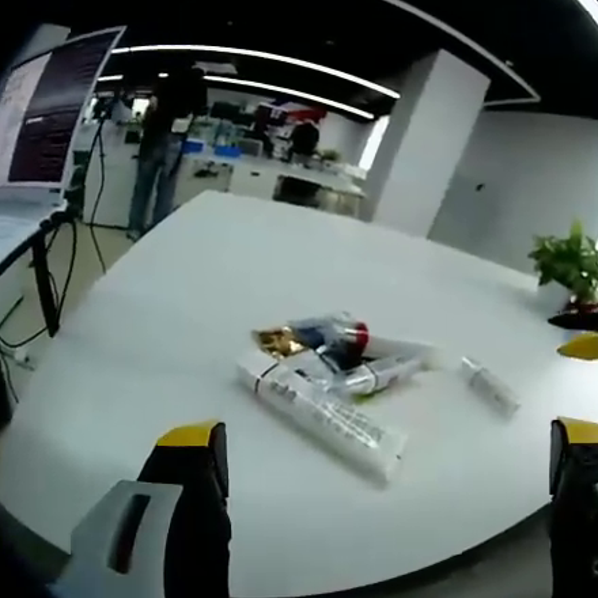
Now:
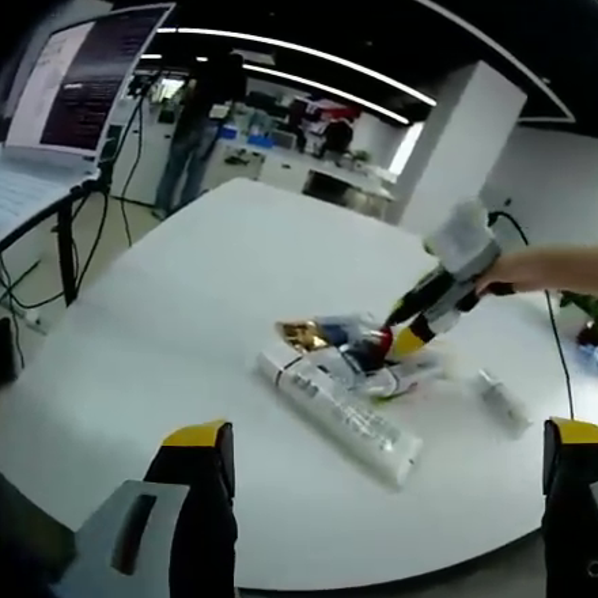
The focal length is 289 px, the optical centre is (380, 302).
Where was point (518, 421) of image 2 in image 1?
[506, 405]
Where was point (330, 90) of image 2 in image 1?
[294, 93]
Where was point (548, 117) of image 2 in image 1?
[513, 99]
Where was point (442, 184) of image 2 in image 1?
[412, 175]
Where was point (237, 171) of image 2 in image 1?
[206, 184]
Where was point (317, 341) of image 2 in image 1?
[293, 346]
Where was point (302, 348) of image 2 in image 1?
[279, 354]
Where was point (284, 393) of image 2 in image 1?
[264, 400]
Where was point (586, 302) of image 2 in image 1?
[566, 278]
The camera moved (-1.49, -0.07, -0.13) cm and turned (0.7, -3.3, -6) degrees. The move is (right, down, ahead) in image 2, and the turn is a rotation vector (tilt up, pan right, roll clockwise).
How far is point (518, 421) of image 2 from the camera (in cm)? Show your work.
In image 1: (506, 405)
Lens distortion: too large to triangulate
Depth ≈ 35.6 cm
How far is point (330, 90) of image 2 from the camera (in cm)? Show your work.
In image 1: (294, 93)
Lens distortion: too large to triangulate
Depth ≈ 459.1 cm
